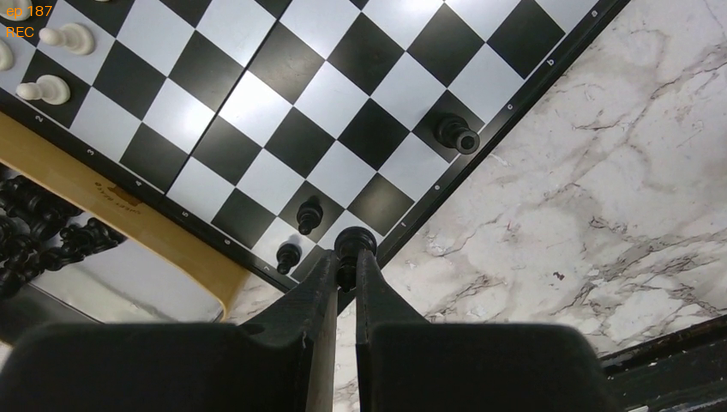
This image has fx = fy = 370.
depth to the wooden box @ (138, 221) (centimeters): 21.9
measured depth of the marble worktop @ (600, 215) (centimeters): 26.1
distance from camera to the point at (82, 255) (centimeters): 25.8
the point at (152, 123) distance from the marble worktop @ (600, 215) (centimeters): 30.0
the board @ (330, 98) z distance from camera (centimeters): 21.4
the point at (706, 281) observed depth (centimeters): 28.1
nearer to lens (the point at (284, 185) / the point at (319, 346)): point at (319, 346)
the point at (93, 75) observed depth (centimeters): 20.7
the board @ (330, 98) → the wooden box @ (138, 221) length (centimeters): 13.5
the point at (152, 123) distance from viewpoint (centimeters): 21.7
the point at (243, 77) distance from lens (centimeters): 20.9
